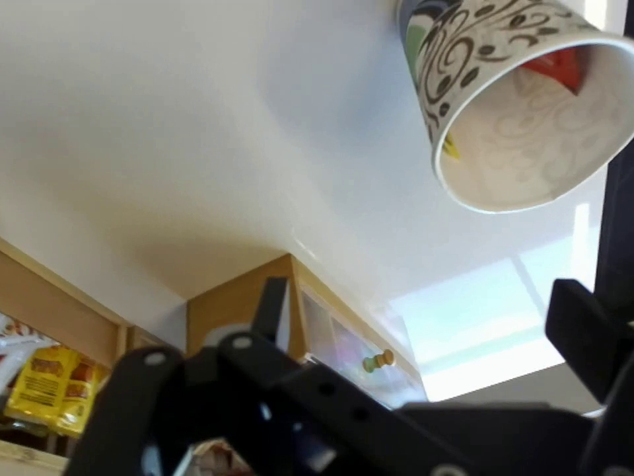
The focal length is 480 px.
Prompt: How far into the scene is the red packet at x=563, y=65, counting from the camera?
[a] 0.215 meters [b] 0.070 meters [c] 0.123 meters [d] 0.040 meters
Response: a

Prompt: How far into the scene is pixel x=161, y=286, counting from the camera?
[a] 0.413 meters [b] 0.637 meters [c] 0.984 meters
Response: a

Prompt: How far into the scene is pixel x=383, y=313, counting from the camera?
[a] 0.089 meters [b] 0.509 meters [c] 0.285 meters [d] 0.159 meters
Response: b

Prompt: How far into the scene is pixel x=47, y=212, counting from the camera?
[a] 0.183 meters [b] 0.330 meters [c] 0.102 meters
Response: b

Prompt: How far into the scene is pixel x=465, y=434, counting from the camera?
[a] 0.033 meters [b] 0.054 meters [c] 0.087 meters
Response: c

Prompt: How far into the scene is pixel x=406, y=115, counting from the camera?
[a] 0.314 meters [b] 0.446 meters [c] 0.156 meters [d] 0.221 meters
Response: a

